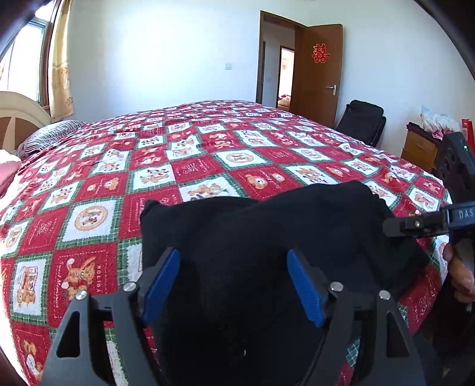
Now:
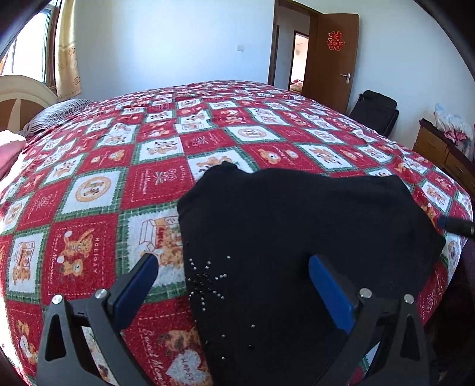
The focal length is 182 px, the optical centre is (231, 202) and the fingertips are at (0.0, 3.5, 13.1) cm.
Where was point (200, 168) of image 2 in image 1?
[191, 197]
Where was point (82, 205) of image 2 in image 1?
[82, 234]
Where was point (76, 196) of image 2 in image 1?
[75, 224]
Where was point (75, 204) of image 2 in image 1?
[75, 233]
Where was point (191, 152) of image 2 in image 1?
[182, 180]
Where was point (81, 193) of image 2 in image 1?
[80, 222]
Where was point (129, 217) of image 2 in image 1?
[127, 246]
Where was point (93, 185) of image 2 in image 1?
[91, 214]
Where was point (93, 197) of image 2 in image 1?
[92, 226]
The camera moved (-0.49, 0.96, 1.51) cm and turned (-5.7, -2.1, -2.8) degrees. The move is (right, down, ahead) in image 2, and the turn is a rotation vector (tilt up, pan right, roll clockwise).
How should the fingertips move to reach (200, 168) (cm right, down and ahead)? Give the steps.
Same point in image 1: (191, 197)
Lens distortion: small
Without the rotation = (191, 197) rotated by (5.7, 2.1, 2.8) degrees = (198, 177)
Disparity in y = 177 − 168 = 9 px, too small to triangulate
Depth by eye ≈ 23.0 cm
Right of the camera = (x − centre x) × depth / focal length = (200 − 231) × 23.0 / 182 = -3.9 cm
Down from the camera = (y − centre y) × depth / focal length = (168 − 202) × 23.0 / 182 = -4.3 cm
Offset = (right, down, depth) − fingertips = (-3.9, -4.3, 23.0) − (0.0, 3.5, 13.1) = (-3.9, -7.8, 9.9) cm
Between the fingers? no
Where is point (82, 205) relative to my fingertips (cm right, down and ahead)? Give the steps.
Same point in image 1: (82, 234)
Lens distortion: too large to triangulate
Depth by eye ≈ 15.8 cm
Right of the camera ≈ -17.2 cm
Down from the camera ≈ 0.3 cm
Offset = (right, down, depth) − fingertips = (-17.2, 0.3, 15.8) − (0.0, 3.5, 13.1) = (-17.2, -3.2, 2.7) cm
Between the fingers? no
